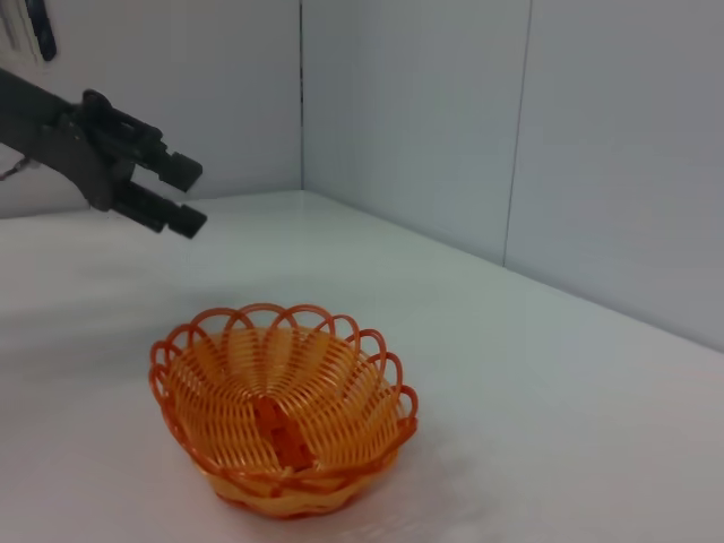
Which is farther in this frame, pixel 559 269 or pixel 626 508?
pixel 559 269

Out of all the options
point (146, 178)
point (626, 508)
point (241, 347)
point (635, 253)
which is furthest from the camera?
point (146, 178)

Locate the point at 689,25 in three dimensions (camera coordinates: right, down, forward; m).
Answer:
(0.232, -0.180, 0.502)

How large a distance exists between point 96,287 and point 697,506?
0.487 meters

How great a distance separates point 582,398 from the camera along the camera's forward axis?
43.7 centimetres

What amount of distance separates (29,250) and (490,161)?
1.547ft

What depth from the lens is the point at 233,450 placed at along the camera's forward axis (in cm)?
35.0

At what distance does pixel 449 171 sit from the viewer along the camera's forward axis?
748 mm

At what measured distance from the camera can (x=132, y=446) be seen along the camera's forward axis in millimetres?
375

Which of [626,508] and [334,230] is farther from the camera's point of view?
[334,230]

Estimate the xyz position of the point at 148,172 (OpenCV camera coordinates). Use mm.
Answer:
(-288, -131, 900)

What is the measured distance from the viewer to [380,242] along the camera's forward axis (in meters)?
0.761

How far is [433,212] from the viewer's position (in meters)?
0.780

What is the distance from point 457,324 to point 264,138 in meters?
0.538

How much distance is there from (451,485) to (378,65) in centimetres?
60.2

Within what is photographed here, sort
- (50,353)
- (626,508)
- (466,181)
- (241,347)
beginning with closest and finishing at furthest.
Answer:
(626,508) → (241,347) → (50,353) → (466,181)

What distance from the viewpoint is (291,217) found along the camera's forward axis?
855mm

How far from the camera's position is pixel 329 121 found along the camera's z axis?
3.093 ft

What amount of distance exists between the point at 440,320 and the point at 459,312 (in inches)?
0.99

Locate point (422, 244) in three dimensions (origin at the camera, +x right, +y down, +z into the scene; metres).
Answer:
(0.059, -0.031, 0.755)

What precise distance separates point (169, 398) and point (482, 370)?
0.220m

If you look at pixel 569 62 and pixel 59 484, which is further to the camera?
pixel 569 62

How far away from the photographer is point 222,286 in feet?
2.011
